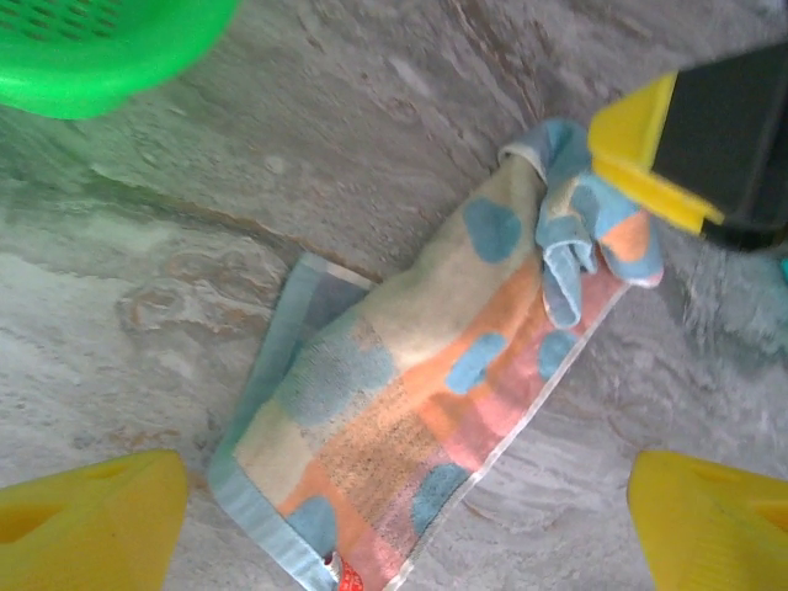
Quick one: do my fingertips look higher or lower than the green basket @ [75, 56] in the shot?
lower
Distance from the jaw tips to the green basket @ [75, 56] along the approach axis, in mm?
about 84 mm
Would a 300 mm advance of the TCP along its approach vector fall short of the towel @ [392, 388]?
no
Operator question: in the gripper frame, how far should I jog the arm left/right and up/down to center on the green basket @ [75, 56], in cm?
left 9.6 cm and up 7.5 cm
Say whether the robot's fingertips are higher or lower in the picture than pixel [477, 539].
higher
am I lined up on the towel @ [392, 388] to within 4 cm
no
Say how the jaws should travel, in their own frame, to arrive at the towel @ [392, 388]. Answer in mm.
left 7 mm, down 78 mm and forward 135 mm
